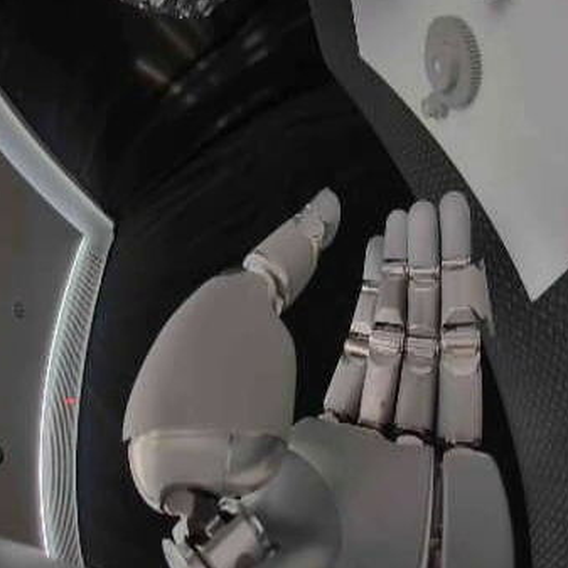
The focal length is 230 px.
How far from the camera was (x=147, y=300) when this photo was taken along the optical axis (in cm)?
109.5

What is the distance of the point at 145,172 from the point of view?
130.6 centimetres

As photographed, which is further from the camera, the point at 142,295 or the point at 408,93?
the point at 142,295

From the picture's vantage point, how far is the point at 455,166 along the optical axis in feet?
0.56

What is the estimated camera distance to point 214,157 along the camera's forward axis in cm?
124.8

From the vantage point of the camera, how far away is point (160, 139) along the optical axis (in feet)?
3.81

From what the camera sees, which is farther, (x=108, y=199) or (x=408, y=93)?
(x=108, y=199)

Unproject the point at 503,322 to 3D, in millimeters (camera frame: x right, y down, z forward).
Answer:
(207, 29, 153)

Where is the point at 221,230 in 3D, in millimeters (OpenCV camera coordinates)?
(-285, -195, 1018)

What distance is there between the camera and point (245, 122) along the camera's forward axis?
120.1 centimetres

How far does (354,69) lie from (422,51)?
267mm

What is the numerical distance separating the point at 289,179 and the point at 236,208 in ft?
0.85

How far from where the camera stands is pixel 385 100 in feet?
0.93

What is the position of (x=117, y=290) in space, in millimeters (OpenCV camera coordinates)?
(-1080, 30, 1280)

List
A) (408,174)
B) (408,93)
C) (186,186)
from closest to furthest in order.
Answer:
(408,93) → (408,174) → (186,186)

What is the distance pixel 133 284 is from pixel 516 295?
1.52 metres

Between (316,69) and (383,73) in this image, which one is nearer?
(383,73)

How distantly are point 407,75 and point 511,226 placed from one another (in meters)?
0.17

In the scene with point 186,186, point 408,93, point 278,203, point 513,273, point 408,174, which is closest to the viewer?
point 513,273

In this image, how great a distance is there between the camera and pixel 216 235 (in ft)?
3.34

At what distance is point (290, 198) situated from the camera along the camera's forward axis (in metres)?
0.90

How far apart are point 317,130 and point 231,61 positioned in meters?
0.51

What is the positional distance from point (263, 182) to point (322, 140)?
31.0 cm
